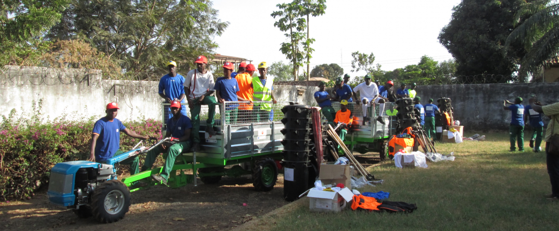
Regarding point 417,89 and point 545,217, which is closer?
point 545,217

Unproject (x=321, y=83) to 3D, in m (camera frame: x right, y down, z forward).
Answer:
(1.28, -0.97, 11.25)

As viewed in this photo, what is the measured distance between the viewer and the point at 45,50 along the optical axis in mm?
11492

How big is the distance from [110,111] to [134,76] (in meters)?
7.78

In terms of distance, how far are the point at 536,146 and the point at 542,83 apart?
7.71 meters

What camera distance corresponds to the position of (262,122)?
727cm

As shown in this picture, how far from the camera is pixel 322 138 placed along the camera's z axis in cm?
739

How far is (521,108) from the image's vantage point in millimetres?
10820

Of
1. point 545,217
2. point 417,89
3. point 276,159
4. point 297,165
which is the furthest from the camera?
point 417,89

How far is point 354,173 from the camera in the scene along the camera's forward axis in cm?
748

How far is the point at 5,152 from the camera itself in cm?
609

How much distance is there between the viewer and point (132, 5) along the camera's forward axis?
2191cm

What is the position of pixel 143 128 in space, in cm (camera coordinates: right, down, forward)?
(-329, 32, 887)

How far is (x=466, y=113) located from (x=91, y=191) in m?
17.5

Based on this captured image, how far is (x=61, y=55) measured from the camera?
453 inches

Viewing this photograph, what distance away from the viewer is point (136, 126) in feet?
28.7

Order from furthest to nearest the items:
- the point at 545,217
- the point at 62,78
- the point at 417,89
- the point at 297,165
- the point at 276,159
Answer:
the point at 417,89, the point at 62,78, the point at 276,159, the point at 297,165, the point at 545,217

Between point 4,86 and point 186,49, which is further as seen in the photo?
point 186,49

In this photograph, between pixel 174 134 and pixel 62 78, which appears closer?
pixel 174 134

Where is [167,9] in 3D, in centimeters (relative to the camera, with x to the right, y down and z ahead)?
(-668, -636, 2195)

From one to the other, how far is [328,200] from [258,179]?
2.14 m

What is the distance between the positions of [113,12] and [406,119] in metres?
18.4

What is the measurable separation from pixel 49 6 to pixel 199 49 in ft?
49.0
